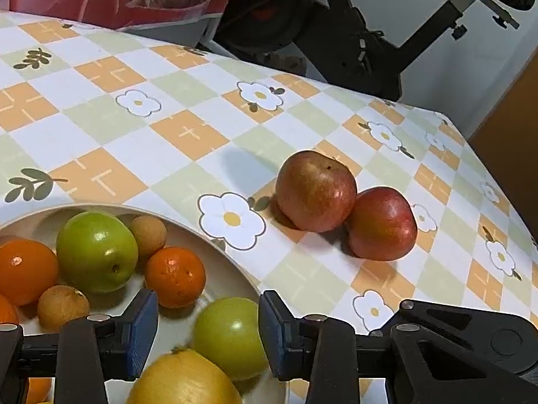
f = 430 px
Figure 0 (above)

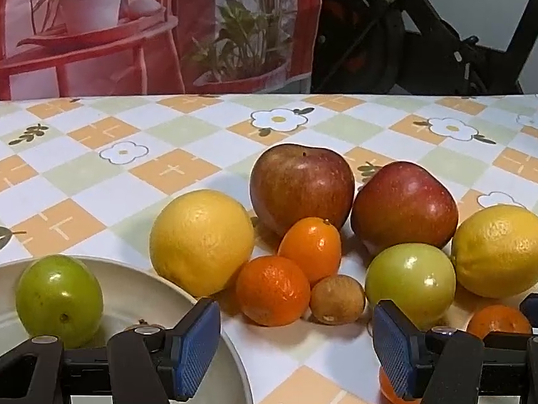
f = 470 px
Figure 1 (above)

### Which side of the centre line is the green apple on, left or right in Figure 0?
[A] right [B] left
[B]

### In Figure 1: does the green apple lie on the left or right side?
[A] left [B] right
[B]

